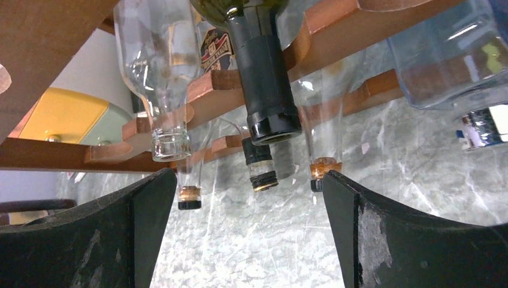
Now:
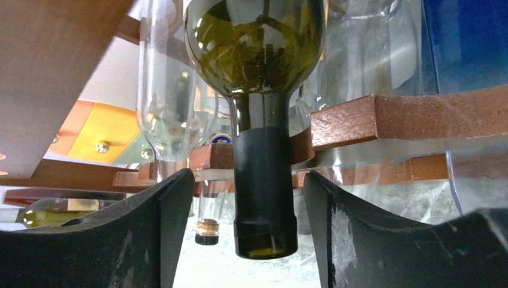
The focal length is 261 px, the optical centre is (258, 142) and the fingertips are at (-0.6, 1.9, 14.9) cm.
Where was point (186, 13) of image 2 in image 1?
out of view
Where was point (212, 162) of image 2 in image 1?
[214, 85]
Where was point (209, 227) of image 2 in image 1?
[191, 192]
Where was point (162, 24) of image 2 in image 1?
out of view
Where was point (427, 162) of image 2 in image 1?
[380, 78]
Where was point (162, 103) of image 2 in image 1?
[152, 49]
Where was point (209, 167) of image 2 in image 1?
[211, 90]
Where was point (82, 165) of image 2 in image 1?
[49, 143]
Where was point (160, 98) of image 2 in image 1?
[150, 44]
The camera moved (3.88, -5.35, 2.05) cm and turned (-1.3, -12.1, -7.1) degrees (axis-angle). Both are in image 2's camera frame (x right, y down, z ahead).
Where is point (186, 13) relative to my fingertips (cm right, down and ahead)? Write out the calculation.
Match in image 1: out of view, so can't triangulate
Depth by eye ≈ 13.1 cm
Right of the camera = (x - centre x) * depth / focal length = (186 - 258) * 13.1 / 261 = -3.6 cm
Down from the camera = (y - centre y) * depth / focal length = (13 - 142) * 13.1 / 261 = -6.5 cm
Offset = (right, down, depth) - fingertips = (-3.6, -6.5, 13.1) - (-0.6, 1.9, 14.9) = (-3.0, -8.4, -1.8) cm
Between the fingers? no
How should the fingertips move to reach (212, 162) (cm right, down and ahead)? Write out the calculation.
Match in image 1: (214, 85)
Lens distortion: small
Without the rotation = (214, 85) rotated by (1.3, 12.1, 7.1) degrees = (277, 78)
Disparity in y = 78 - 162 = -84 px
Pixels from centre = 78 - 142 = -64 px
Depth = (focal length * move down - pixels from centre * move ahead) / disparity = (261 * (-5.35) - (-64) * 2.05) / (-84) = (-1396.35 - (-131.2)) / (-84) = -1265.15 / (-84) = 15.1 cm
Right of the camera = (x - centre x) * depth / focal length = (212 - 258) * 15.1 / 261 = -2.7 cm
Down from the camera = (y - centre y) * depth / focal length = (162 - 142) * 15.1 / 261 = 1.2 cm
Offset = (right, down, depth) - fingertips = (-2.7, 1.2, 15.1) - (-0.6, 1.9, 14.9) = (-2.1, -0.7, 0.2) cm
Between the fingers? maybe
